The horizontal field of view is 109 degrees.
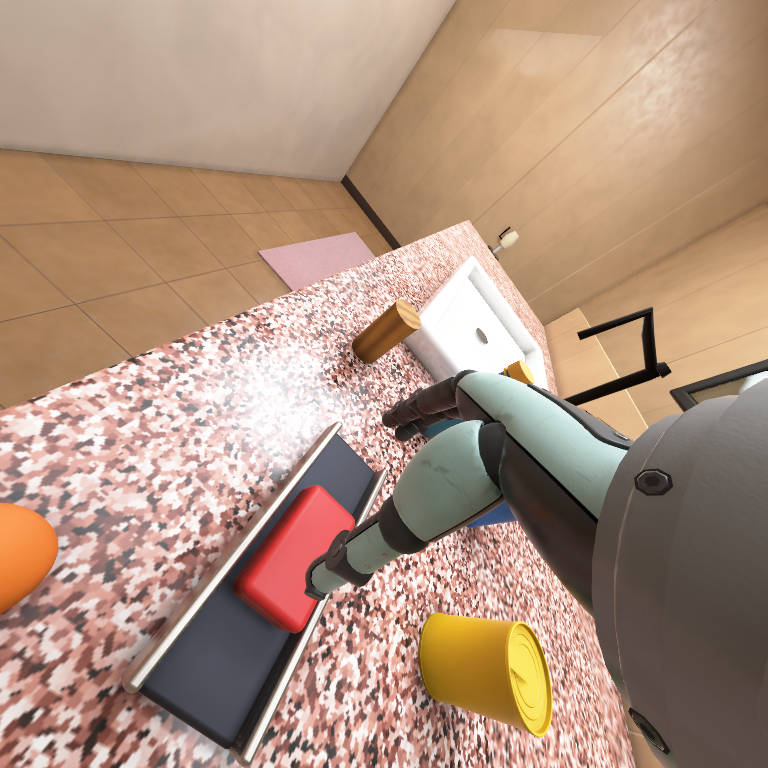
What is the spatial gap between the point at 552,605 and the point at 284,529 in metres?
0.49

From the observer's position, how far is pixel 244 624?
0.17m

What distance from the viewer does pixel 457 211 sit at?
2496 millimetres

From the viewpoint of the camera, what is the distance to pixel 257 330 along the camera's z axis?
28.8cm

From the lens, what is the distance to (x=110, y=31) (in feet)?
2.95

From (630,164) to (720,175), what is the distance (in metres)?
0.54

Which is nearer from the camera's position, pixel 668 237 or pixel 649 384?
pixel 649 384

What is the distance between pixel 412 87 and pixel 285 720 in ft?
10.77

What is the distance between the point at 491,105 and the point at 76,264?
2.77 metres

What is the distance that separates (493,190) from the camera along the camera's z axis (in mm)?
2322

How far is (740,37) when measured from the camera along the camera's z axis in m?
1.56

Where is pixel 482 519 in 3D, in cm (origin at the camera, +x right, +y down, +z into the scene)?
(12.8, 17.6, 35.3)

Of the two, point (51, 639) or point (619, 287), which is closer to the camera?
point (51, 639)

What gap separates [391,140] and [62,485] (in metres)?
3.16

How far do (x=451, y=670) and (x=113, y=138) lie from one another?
195.5 cm

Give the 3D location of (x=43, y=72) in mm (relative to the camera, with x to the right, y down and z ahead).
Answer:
(-1087, -994, 871)

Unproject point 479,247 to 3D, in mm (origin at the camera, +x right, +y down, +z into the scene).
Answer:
(505, -722, 1443)

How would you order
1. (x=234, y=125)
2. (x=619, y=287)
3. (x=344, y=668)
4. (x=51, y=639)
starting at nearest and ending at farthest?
1. (x=51, y=639)
2. (x=344, y=668)
3. (x=234, y=125)
4. (x=619, y=287)

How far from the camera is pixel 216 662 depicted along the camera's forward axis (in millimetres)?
159

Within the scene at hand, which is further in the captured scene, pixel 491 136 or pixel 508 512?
pixel 491 136

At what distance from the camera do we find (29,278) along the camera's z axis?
33.02 inches

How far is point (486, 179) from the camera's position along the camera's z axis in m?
2.30

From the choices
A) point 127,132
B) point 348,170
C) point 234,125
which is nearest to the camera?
point 127,132
